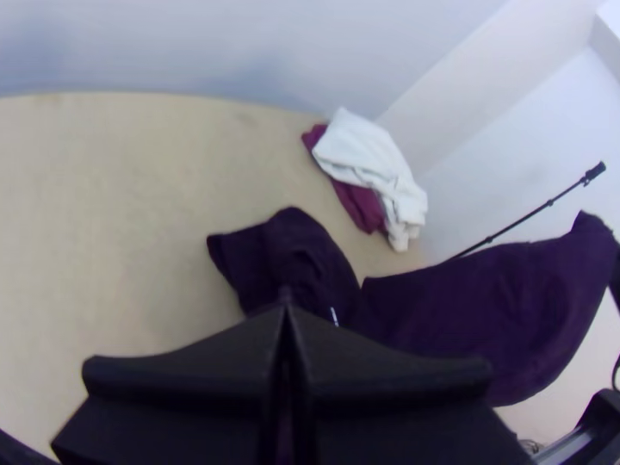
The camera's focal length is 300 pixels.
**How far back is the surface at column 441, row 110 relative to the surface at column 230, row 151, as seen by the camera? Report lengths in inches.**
~26.8 in

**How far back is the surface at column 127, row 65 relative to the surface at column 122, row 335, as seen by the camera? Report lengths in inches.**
~7.0 in

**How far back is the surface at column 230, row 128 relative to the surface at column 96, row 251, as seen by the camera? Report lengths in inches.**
~7.7 in

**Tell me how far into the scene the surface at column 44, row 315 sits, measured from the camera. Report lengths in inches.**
~6.4 in

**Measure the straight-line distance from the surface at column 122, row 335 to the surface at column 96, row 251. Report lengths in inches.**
~3.2 in

